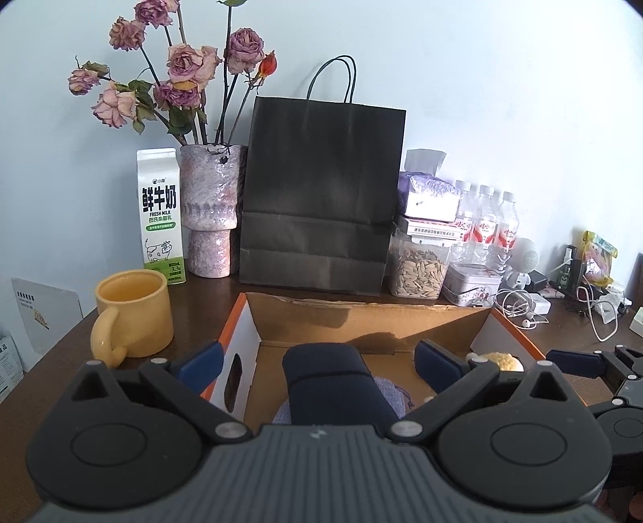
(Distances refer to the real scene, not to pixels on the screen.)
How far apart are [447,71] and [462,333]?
0.517m

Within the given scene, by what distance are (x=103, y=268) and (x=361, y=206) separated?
2.196ft

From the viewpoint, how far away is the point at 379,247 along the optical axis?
502mm

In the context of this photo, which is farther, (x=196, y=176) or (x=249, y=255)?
(x=249, y=255)

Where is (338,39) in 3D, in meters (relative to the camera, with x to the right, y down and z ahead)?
(0.039, -0.454, 0.467)

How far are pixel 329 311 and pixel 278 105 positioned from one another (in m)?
0.341

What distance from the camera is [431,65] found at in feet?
1.579

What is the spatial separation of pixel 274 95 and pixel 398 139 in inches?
10.19

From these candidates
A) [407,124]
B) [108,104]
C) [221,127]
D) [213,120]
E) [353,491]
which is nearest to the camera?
[353,491]

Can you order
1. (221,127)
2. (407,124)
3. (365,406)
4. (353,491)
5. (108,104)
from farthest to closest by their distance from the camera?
(407,124) → (221,127) → (108,104) → (365,406) → (353,491)

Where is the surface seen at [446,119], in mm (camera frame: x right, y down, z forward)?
(262, -308, 523)

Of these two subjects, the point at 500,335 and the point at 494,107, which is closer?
the point at 500,335

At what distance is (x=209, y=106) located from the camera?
19.28 inches

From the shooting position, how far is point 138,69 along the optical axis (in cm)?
47.2

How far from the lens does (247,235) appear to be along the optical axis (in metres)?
0.503

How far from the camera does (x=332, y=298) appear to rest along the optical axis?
0.506 meters

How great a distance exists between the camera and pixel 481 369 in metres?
0.086

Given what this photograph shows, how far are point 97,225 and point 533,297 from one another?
104.1 centimetres

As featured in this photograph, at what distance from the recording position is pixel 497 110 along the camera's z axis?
0.508 metres

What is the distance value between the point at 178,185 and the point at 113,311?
25.3 centimetres

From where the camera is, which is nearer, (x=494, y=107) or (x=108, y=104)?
(x=108, y=104)

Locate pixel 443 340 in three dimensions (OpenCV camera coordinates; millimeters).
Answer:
(166, 96, 373)

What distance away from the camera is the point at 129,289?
33.5 cm
